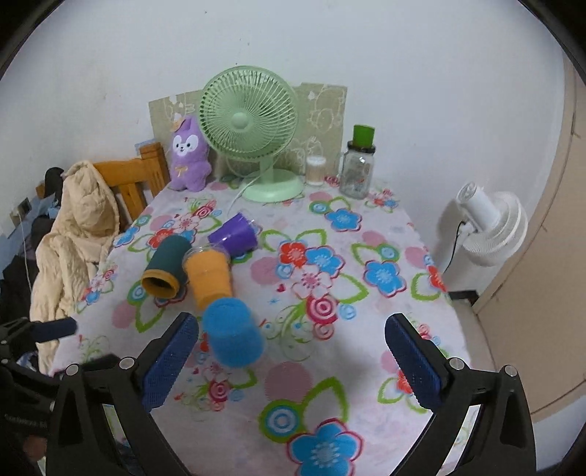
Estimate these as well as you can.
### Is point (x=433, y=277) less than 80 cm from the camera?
yes

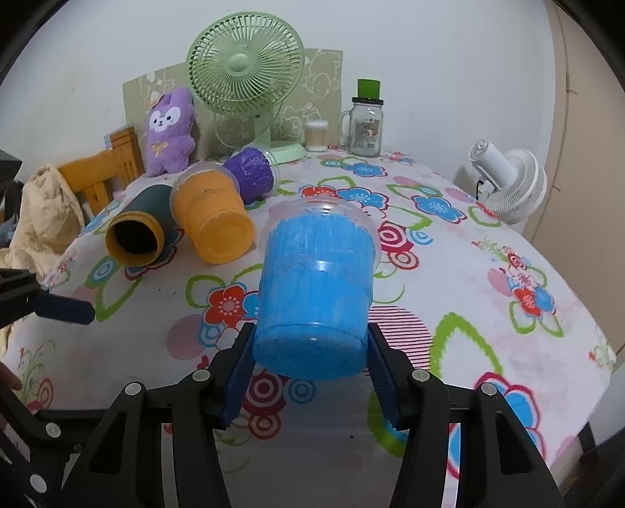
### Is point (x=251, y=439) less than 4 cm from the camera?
no

